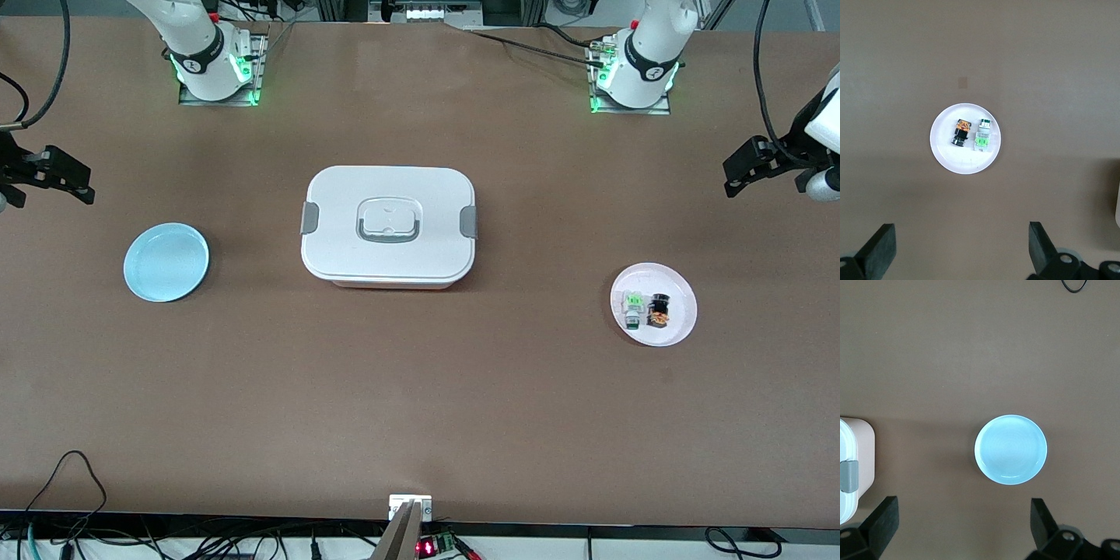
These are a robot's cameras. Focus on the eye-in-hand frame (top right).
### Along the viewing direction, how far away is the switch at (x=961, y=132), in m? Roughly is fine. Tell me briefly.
About 0.57 m from the camera.

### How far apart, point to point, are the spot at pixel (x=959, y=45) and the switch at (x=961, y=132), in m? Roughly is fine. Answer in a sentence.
I get 0.22 m.

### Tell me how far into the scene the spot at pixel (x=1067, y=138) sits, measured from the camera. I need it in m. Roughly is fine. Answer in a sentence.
It's roughly 0.60 m from the lens.

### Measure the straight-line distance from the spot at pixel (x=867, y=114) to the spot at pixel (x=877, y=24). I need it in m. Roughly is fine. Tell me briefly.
Just about 0.24 m.

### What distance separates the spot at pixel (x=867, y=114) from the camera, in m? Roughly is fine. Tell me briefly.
About 0.60 m from the camera.

